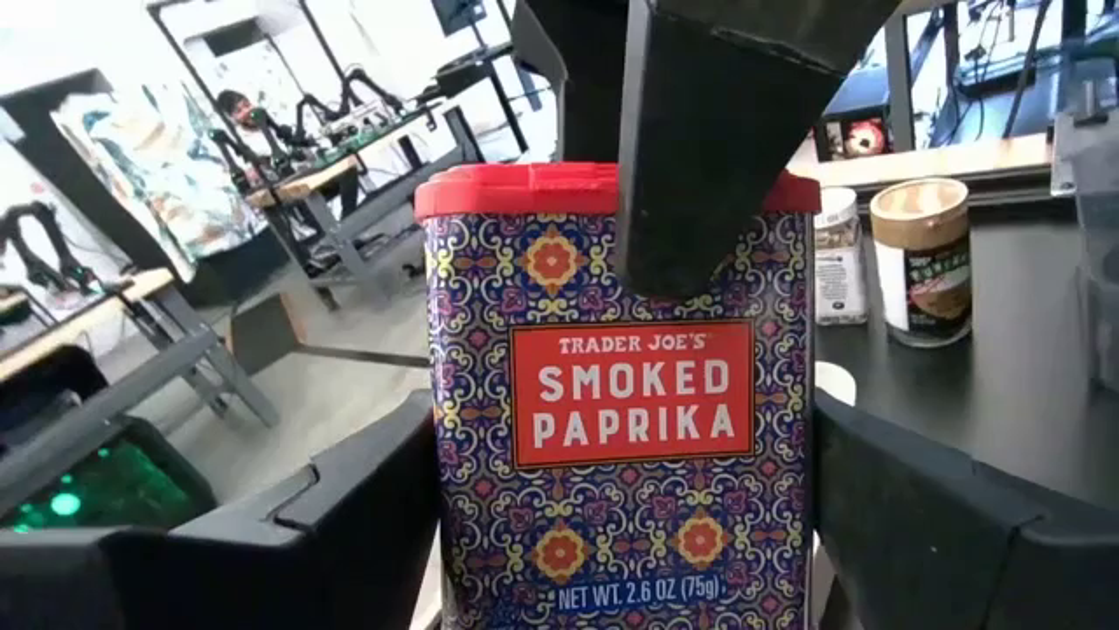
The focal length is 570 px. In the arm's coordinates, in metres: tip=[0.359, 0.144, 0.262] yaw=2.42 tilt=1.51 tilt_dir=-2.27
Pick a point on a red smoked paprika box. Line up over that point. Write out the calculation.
Red smoked paprika box: at (623, 436)
Going straight down, the gripper lands: below the image
Error right in the image ≈ 0.003 m
Error up in the image ≈ -0.021 m, after correcting for the viewing angle (in raw pixels, the point is above the landing spot)
Image right, in the arm's axes = (cos(yaw), sin(yaw)) = (cos(2.42), sin(2.42)) = (-0.751, 0.661)
Image up, in the arm's axes = (-sin(yaw), cos(yaw)) = (-0.661, -0.751)
Move = error right × image right + error up × image up = 0.003 × (-0.751, 0.661) + (-0.021) × (-0.661, -0.751) = (0.012, 0.018) m
Goal = tip + move = (0.359, 0.144) + (0.012, 0.018) = (0.371, 0.162) m
Distance to move = √(0.012² + 0.018²) = 0.022 m
Lined up before moving (within 0.02 m)? 0.022 ≥ 0.02, so no
